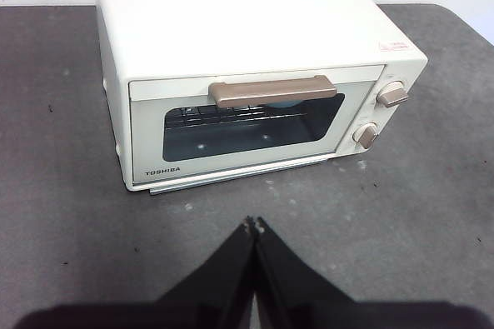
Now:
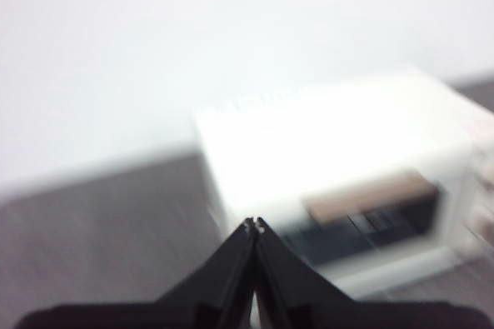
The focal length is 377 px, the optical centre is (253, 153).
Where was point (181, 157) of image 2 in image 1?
[72, 12]
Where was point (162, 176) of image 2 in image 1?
[46, 31]
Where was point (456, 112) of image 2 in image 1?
[376, 24]
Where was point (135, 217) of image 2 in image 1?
[8, 73]
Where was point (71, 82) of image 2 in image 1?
out of view
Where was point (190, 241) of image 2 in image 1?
[75, 111]
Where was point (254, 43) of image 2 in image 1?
out of view
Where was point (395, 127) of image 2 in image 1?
[317, 26]
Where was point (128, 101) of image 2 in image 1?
out of view
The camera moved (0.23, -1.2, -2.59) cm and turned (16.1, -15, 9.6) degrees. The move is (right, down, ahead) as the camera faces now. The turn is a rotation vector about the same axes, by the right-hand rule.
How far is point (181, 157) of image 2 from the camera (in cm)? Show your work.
In image 1: (72, 12)
Lens distortion: small
With the camera's turn undone = (72, 12) rotated by (-16.1, 15, -9.6) degrees = (178, 151)
Disparity in y = 151 − 157 = -6 px, too small to triangulate
Depth ≈ 84.9 cm
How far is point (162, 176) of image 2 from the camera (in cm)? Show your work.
In image 1: (46, 31)
Lens distortion: small
With the camera's turn undone = (46, 31) rotated by (-16.1, 15, -9.6) degrees = (159, 171)
Disparity in y = 171 − 176 = -5 px, too small to triangulate
Depth ≈ 79.1 cm
